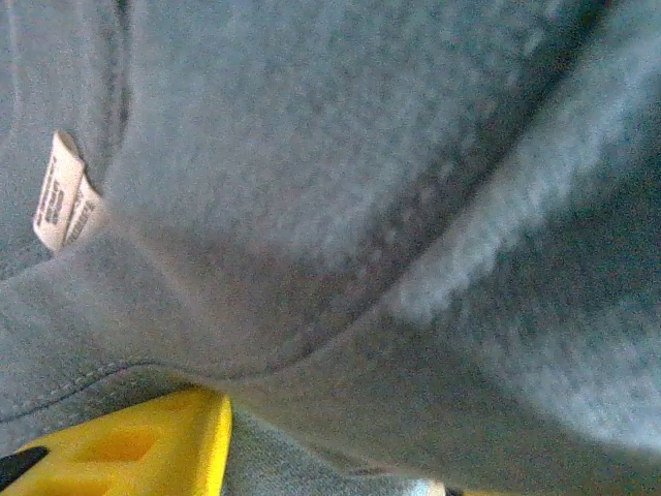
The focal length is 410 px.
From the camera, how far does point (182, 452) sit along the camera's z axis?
6.5cm

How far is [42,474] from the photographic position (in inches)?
2.28

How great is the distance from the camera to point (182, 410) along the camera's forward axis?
0.08 m

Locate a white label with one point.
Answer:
(63,196)

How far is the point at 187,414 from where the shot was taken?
0.244 ft

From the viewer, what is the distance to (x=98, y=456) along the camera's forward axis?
0.221 ft

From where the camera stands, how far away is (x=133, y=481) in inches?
2.22

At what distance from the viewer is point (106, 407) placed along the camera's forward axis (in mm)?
93
